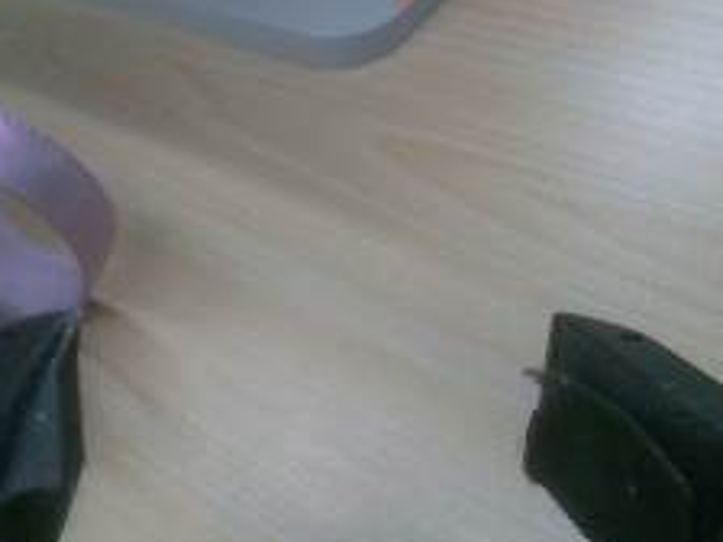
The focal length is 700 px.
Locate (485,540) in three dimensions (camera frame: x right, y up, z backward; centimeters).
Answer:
(2.3, -5.1, -13.4)

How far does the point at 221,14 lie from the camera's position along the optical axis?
0.247m

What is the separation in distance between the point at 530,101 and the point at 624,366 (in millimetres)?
144

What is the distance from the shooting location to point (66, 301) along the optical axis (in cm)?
16.2

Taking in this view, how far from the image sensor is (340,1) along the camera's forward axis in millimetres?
243

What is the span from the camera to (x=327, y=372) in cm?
15.9

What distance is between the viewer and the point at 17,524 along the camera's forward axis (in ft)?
0.224

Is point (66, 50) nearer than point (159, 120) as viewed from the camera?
No

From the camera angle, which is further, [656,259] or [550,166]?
[550,166]

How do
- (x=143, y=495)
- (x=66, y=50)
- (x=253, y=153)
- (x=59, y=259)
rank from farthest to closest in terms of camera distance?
(x=66, y=50), (x=253, y=153), (x=59, y=259), (x=143, y=495)

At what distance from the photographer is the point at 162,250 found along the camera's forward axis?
0.610ft

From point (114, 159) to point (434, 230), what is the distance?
0.333 ft

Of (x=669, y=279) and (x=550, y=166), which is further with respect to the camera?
(x=550, y=166)

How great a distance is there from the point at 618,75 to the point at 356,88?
76mm

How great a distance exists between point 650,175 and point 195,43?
156 mm

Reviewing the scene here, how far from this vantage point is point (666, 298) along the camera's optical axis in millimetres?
169

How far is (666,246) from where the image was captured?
0.587 feet

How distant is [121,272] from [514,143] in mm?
114

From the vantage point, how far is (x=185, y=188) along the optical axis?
201mm

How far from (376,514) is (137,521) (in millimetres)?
49

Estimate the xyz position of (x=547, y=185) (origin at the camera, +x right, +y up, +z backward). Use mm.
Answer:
(47, 22, -194)

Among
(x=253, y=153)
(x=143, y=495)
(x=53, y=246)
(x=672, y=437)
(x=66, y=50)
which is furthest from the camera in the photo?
(x=66, y=50)

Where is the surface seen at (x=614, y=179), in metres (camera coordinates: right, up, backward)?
(0.064, 0.023, -0.195)
